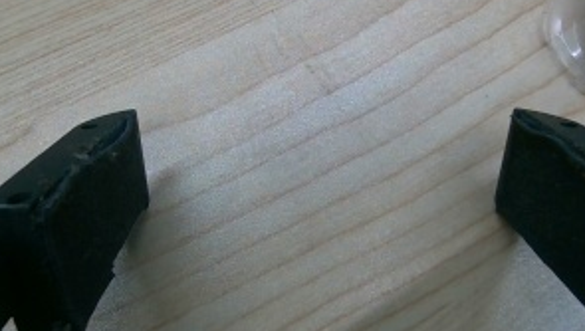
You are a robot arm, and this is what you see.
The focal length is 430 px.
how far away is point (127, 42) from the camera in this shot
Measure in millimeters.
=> approximately 115 millimeters
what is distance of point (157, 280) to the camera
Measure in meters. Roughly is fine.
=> approximately 0.09 meters
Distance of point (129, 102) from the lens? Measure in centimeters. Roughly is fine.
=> approximately 11 centimeters
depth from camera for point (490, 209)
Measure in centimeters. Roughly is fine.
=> approximately 10 centimeters
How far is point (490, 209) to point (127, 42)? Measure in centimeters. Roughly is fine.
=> approximately 10 centimeters
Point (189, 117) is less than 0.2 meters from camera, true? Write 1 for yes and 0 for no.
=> 1
